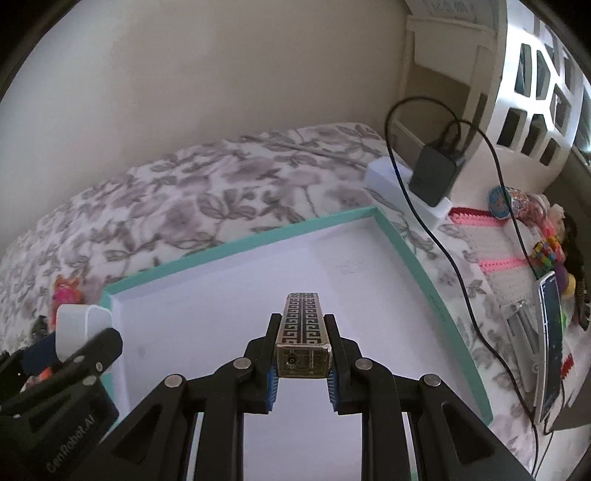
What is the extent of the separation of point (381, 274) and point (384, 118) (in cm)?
42.1

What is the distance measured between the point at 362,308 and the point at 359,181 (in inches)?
6.94

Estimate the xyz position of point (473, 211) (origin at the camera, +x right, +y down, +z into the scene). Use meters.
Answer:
(0.264, -0.075, 0.265)

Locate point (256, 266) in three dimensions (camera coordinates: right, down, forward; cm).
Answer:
(-4.0, 0.5, 20.5)

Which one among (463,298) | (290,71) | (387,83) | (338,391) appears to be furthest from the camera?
(387,83)

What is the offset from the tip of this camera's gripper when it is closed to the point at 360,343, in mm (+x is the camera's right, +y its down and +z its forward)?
(47, 28, 37)

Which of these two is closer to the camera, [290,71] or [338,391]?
[338,391]

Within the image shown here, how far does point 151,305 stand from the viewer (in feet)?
0.596

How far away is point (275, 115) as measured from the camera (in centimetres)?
38.4

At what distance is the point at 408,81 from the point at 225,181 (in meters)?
0.422

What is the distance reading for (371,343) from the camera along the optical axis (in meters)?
0.166

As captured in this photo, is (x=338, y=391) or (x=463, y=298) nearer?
(x=338, y=391)

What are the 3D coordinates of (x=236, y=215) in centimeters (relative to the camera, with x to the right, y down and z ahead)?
(-7.1, -5.1, 24.7)

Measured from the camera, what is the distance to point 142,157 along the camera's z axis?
1.195 ft

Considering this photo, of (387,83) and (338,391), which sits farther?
(387,83)

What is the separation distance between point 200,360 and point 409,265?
195mm

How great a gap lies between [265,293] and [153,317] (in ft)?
0.361

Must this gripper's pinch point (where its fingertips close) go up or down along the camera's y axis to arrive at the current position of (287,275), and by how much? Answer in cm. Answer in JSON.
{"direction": "up", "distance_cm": 2.4}

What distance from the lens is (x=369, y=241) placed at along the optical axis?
0.725ft

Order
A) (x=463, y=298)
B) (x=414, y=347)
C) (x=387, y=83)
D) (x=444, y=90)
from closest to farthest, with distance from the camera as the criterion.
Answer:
(x=414, y=347), (x=463, y=298), (x=444, y=90), (x=387, y=83)

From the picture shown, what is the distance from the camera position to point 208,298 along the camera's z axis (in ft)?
0.618

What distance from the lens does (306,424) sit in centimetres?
13.2

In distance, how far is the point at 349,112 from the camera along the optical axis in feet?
1.325

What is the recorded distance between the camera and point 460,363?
0.447 ft

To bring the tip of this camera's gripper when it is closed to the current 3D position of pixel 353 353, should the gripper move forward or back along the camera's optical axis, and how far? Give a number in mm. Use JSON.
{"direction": "back", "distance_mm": 44}

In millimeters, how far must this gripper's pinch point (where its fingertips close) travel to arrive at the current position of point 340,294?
70

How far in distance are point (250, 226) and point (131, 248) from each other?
6.07 inches
